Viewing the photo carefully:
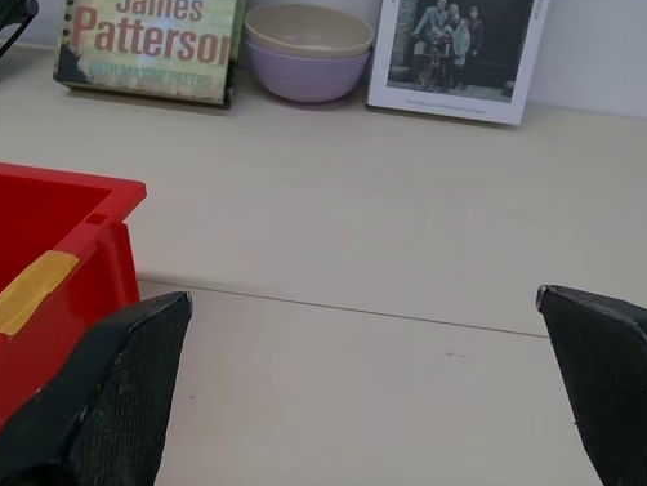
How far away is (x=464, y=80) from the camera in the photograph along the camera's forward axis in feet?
1.787

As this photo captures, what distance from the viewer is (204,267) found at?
318mm

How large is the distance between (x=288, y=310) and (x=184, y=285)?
0.210 ft

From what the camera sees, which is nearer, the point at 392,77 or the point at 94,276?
the point at 94,276

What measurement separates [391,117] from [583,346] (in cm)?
49.1

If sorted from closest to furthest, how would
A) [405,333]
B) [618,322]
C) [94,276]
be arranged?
[618,322] < [94,276] < [405,333]

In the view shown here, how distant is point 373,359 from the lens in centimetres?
27.2

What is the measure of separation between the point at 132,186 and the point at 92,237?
0.135ft

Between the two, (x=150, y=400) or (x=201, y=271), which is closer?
(x=150, y=400)

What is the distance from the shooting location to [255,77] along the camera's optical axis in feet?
1.948

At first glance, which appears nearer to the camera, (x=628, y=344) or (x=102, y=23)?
(x=628, y=344)

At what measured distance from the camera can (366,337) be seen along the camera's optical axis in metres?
0.284

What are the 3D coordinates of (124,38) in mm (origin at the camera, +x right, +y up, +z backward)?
(-191, 196, -487)

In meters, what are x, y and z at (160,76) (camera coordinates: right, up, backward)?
(-0.156, 0.159, -0.486)

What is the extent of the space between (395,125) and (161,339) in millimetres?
485

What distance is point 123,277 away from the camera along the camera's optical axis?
22.9 cm

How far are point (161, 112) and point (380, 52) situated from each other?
0.232 m

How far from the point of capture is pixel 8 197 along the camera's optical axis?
0.231 meters

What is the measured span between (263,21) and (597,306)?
551mm

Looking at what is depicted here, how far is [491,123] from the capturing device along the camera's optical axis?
1.885 feet

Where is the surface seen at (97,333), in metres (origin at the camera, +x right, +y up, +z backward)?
(-0.034, -0.013, -0.075)

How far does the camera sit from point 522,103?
1.814 ft

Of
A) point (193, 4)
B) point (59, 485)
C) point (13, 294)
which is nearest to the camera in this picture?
point (59, 485)
